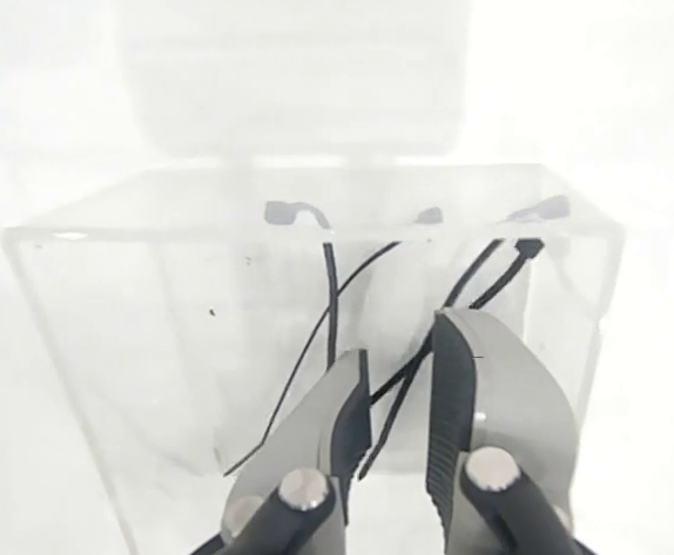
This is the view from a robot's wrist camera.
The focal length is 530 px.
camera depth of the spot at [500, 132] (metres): 0.109
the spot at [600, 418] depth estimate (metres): 0.130
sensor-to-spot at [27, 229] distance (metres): 0.131
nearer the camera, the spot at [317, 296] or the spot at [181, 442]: spot at [317, 296]
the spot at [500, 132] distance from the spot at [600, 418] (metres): 0.080
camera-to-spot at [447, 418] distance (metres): 0.102
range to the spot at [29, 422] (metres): 0.154
